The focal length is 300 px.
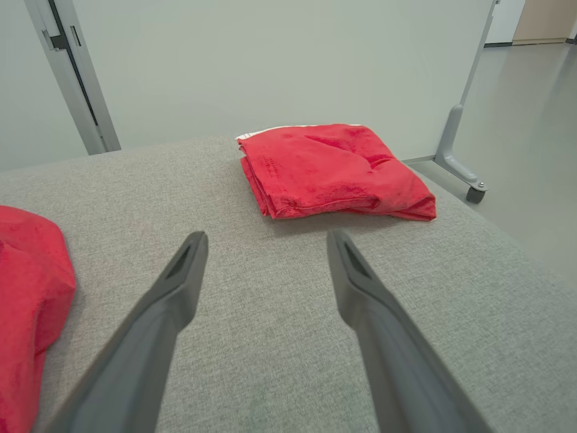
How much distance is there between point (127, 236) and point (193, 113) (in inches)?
20.59

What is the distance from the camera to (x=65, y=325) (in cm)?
17.3

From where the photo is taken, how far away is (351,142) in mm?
329

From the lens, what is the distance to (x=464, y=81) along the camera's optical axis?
911 millimetres

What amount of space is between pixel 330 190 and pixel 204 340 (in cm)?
14.0

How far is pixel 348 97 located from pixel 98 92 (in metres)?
0.61

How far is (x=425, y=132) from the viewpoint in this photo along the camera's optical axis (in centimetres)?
98.2

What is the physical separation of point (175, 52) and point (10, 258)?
578 mm

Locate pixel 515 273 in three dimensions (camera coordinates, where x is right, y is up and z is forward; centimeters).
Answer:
(17.4, -4.4, 24.4)

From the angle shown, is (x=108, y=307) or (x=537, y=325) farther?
(x=537, y=325)

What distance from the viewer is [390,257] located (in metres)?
0.24

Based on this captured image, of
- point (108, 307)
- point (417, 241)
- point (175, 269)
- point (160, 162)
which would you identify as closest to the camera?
point (175, 269)

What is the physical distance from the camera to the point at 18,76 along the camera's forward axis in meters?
0.50

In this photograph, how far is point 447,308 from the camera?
211 millimetres

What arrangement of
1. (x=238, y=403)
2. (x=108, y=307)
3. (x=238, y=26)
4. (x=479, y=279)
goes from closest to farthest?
(x=238, y=403) < (x=108, y=307) < (x=479, y=279) < (x=238, y=26)

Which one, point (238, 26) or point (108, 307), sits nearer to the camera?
point (108, 307)

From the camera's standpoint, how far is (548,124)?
1505 mm

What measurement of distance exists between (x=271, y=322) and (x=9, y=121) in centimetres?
71.3

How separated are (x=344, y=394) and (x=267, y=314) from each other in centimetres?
6.2

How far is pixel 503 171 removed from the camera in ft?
3.89

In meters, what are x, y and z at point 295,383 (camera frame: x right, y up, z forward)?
(0.003, -0.092, 0.164)

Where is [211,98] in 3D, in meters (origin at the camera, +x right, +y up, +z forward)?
(-0.183, 0.278, 0.677)
